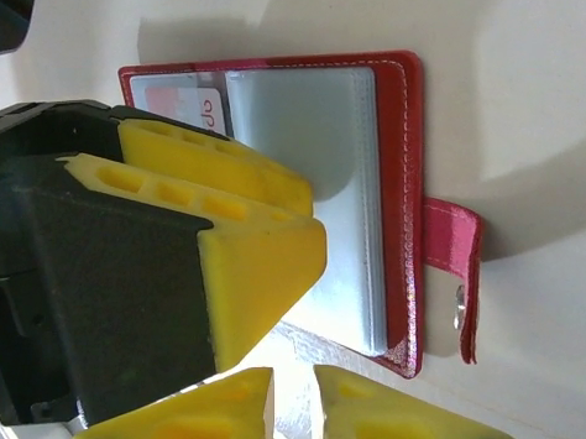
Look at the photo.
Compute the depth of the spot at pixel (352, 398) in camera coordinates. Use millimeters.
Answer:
76 mm
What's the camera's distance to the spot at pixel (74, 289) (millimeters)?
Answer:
97 mm
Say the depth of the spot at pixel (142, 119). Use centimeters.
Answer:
15.4 cm
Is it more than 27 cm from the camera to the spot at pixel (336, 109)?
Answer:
no
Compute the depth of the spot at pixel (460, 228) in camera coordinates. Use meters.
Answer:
0.133 m
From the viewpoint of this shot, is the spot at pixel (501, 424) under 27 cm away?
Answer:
yes
